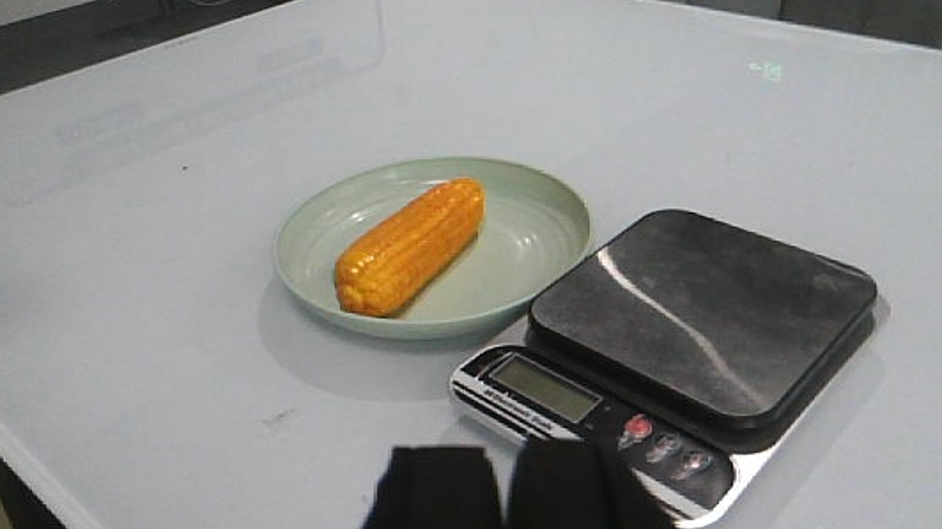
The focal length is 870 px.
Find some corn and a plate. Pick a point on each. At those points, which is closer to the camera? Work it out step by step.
Corn: at (401, 255), depth ≈ 49.7 cm
Plate: at (533, 234), depth ≈ 57.1 cm
Depths: 49.7 < 57.1
Closer: corn
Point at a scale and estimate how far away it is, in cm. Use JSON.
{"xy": [679, 349], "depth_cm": 41.7}
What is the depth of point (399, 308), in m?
0.511
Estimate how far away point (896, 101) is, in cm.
73.2
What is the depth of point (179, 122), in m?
0.783
